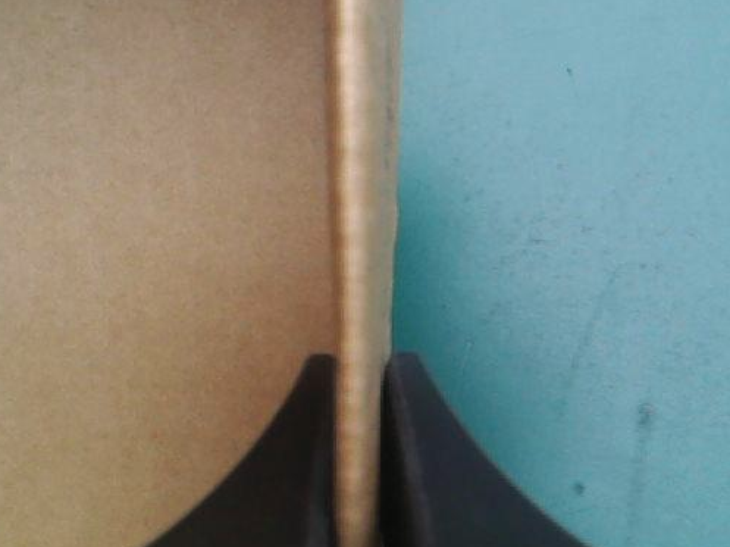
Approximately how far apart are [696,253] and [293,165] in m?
0.205

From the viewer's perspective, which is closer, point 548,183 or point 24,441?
point 24,441

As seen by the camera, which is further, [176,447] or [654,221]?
[654,221]

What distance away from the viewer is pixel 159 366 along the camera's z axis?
0.174 m

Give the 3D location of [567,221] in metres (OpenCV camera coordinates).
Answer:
(0.086, -0.022, 0.308)

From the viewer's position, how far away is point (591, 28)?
314 mm

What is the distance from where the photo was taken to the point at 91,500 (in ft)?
0.592

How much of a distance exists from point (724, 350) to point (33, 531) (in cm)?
25.1

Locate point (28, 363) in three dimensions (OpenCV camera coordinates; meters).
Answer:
(-0.081, 0.022, 0.178)

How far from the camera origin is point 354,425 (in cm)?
9.4

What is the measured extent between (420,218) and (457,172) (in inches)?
1.01

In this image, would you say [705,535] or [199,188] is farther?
[705,535]

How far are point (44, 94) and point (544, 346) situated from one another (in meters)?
0.214

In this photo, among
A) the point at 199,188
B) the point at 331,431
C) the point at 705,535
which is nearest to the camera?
the point at 331,431

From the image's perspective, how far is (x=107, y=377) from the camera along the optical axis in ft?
0.576

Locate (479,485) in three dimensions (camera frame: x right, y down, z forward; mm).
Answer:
(13, 23, 83)

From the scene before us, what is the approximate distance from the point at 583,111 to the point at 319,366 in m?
0.237

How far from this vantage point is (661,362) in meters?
0.297

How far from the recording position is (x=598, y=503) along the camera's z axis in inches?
11.60

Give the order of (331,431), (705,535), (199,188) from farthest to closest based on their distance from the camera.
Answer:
(705,535) → (199,188) → (331,431)

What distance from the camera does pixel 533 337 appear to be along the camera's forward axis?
0.305 metres

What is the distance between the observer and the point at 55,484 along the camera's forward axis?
180 millimetres

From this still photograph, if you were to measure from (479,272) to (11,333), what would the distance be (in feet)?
0.623
